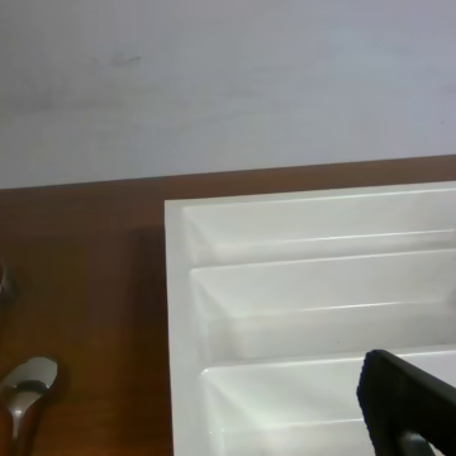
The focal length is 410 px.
how much left or right till im lined up with the spoon at pixel x=28, y=381
Use centimetres. Don't use digits.
Left by ten centimetres.
In camera terms, does the TCP go up or down to point at the spoon at pixel x=28, y=381?
Down.
How much does the wrist need to advance for the fingertips to be even with the spoon at pixel x=28, y=381 in centimetres? Don't use digits.
Fifteen centimetres.
